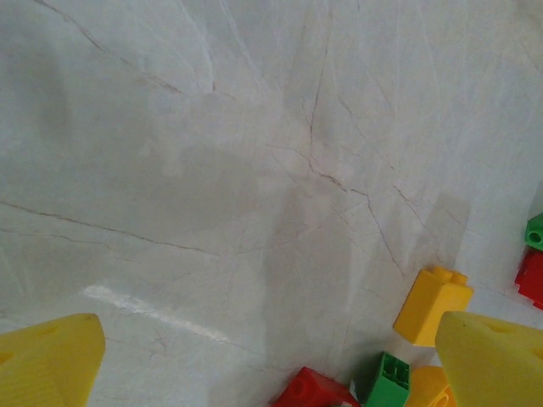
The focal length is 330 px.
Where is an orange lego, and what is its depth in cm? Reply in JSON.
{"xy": [439, 290], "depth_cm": 17.2}
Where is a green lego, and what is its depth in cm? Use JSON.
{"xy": [387, 389], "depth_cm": 16.2}
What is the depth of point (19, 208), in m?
0.093
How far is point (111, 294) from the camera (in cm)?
11.2
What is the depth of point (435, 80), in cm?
14.6
